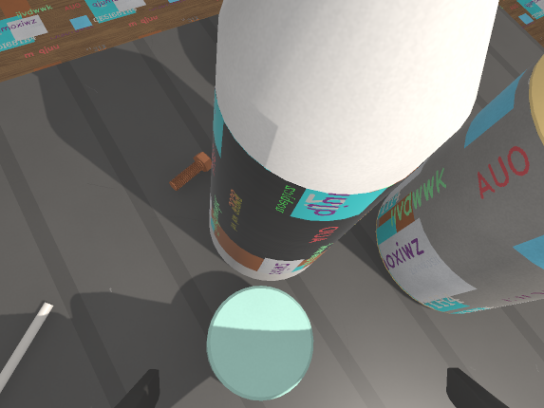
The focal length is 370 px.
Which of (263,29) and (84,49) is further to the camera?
(84,49)

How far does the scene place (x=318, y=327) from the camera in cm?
17.3

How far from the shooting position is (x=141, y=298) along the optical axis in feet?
0.542

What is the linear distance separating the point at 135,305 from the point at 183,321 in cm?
2.3

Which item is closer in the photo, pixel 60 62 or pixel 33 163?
pixel 33 163

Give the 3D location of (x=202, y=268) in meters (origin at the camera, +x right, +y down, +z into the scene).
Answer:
(-0.033, 0.031, 0.175)

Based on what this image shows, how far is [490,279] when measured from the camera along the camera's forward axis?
0.136 metres

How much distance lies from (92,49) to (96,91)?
52.50 inches

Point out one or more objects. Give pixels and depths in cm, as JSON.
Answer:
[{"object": "bottle", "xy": [334, 102], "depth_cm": 6.5}, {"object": "can", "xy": [491, 202], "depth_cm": 11.8}, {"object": "cylinder", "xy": [259, 343], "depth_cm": 14.0}, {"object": "bolt", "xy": [192, 170], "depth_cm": 18.7}]

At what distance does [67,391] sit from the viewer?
0.481ft

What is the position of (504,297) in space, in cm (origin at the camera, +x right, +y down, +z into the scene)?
(8.9, 3.6, 14.3)

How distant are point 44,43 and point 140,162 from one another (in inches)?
56.41

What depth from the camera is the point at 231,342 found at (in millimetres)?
138

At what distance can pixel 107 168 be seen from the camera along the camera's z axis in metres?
0.186

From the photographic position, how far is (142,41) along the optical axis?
222mm

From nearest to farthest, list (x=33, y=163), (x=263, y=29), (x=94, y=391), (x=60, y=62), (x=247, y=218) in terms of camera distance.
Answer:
(x=263, y=29) < (x=247, y=218) < (x=94, y=391) < (x=33, y=163) < (x=60, y=62)

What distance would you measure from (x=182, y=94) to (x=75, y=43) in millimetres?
1381

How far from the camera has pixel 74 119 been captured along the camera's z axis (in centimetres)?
19.4
